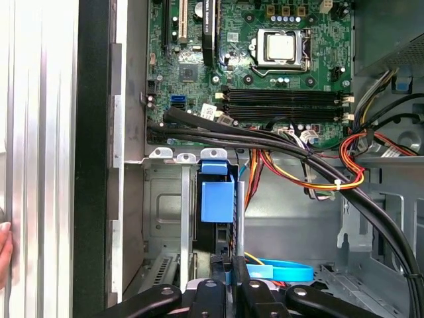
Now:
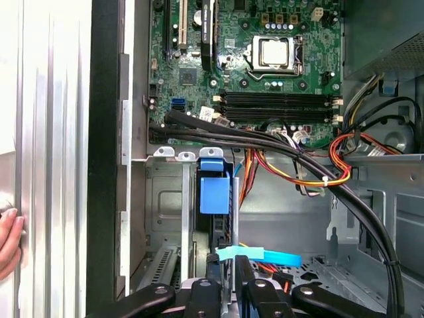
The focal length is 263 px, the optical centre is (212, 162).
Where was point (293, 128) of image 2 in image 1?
[300, 127]
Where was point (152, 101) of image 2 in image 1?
[150, 98]
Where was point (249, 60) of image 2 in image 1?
[253, 55]
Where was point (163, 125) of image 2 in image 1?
[162, 124]
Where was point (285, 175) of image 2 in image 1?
[293, 178]
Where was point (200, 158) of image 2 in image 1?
[201, 159]
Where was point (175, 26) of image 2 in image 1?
[174, 18]
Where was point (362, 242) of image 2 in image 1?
[374, 249]
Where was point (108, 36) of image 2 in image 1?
[98, 22]
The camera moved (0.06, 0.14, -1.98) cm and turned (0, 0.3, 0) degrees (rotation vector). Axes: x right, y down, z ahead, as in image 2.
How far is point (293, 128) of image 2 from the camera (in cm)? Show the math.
Same point in image 1: (300, 127)
Lens distortion: small
Without the rotation = (300, 127) rotated by (0, -0.3, 0) degrees = (298, 127)
Parallax in x = 298 - 293 = 5 px, too small to triangulate
Depth by eye ≈ 32.2 cm
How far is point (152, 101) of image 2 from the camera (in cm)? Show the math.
Same point in image 1: (150, 98)
Lens distortion: small
Without the rotation = (150, 98) rotated by (0, -0.3, 0) degrees = (149, 98)
Parallax in x = 149 - 152 = -3 px, too small to triangulate
Depth by eye ≈ 31.9 cm
